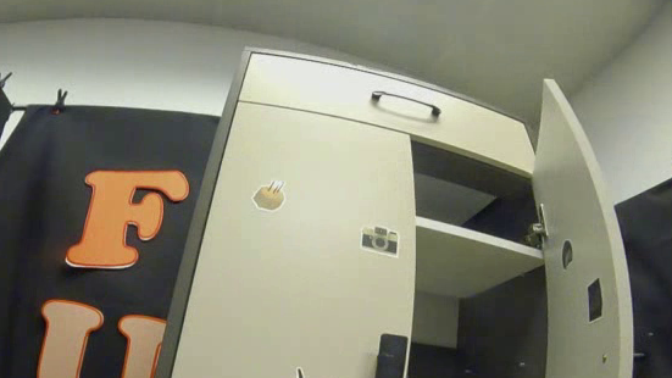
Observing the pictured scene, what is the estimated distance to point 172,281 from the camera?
2.483 ft

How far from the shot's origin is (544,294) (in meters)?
0.53

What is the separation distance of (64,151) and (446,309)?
1058mm

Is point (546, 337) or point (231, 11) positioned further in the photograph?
point (231, 11)

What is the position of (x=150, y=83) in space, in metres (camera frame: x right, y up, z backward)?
(-0.858, 0.655, -1.758)

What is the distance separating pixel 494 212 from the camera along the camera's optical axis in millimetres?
728

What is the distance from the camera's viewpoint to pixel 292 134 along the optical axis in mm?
532

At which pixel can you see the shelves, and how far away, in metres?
[472, 257], 0.571 metres

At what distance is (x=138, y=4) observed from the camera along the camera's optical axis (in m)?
2.07

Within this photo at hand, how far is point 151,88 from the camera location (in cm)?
173.8

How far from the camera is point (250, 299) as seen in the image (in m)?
0.38

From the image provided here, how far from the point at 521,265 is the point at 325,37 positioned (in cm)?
216.7

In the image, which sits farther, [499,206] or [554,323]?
[499,206]

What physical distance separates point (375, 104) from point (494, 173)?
0.761ft

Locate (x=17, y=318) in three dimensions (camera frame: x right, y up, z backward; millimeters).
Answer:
(-699, -291, -605)

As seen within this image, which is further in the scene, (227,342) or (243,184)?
(243,184)

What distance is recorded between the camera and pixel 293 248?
1.393 feet

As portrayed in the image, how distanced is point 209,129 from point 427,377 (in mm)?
883
